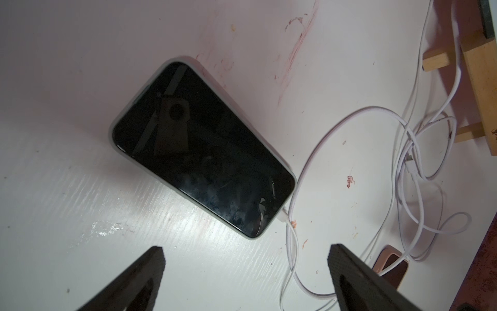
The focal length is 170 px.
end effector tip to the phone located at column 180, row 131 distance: 0.087 meters
